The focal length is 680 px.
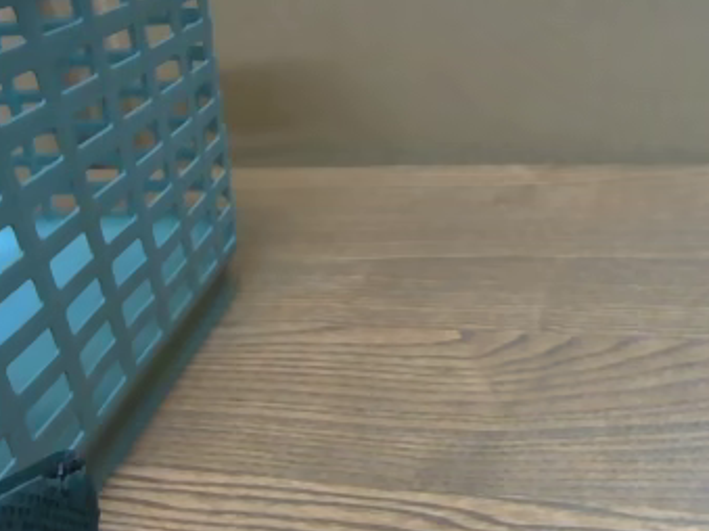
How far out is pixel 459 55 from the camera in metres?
0.602

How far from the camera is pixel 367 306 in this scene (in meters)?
0.452

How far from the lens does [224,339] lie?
444 mm

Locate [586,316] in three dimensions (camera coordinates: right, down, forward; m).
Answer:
(0.143, 0.032, 0.404)

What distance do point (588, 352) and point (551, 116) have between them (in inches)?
11.63

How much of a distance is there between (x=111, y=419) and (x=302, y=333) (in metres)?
0.130

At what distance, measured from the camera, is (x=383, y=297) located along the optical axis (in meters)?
0.457

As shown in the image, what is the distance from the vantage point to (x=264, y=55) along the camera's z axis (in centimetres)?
67.0

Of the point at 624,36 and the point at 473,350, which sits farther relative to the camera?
the point at 624,36

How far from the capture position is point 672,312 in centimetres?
39.2

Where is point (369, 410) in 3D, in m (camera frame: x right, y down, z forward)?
(0.009, 0.077, 0.365)

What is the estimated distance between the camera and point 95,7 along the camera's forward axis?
30.1 centimetres

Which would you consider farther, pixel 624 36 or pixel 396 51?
pixel 396 51

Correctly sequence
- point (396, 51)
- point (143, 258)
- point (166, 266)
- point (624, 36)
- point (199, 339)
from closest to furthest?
point (143, 258)
point (166, 266)
point (199, 339)
point (624, 36)
point (396, 51)

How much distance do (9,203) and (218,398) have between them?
17.4cm

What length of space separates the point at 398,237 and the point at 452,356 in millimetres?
156

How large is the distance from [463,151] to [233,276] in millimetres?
263

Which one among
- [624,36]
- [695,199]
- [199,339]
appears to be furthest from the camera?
[624,36]

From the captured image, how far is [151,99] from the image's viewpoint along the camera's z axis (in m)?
0.342

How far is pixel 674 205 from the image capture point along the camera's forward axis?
505 millimetres

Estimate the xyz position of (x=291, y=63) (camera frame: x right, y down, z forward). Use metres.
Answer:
(-0.058, -0.195, 0.664)

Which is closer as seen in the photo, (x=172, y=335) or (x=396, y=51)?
(x=172, y=335)

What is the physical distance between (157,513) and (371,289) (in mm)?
199
